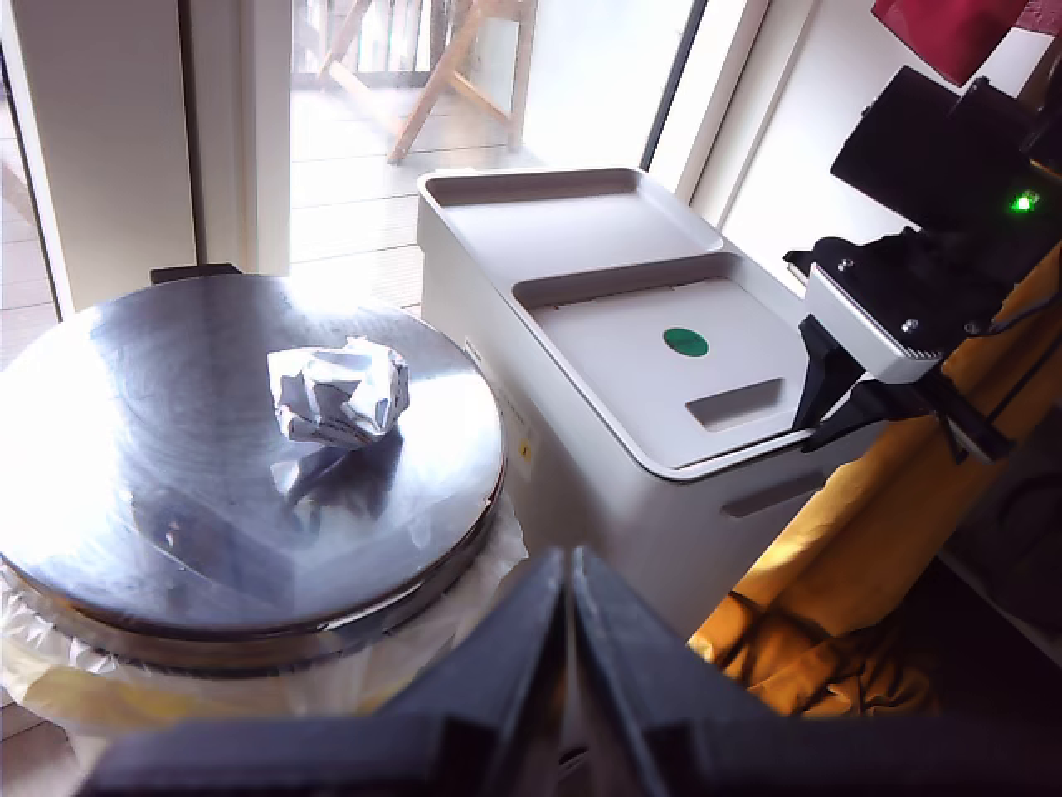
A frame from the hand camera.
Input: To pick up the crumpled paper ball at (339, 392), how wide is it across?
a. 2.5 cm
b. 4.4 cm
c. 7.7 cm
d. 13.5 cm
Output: c. 7.7 cm
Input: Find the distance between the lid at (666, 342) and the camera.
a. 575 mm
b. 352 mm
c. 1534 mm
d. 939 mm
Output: a. 575 mm
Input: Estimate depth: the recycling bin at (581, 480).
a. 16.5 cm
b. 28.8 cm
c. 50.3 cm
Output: c. 50.3 cm
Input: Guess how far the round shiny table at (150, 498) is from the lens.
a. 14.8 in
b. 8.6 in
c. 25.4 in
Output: a. 14.8 in
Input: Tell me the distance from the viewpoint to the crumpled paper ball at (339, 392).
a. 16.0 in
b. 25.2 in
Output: a. 16.0 in
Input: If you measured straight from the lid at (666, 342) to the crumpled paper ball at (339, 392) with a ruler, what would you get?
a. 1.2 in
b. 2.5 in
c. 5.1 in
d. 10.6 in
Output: d. 10.6 in
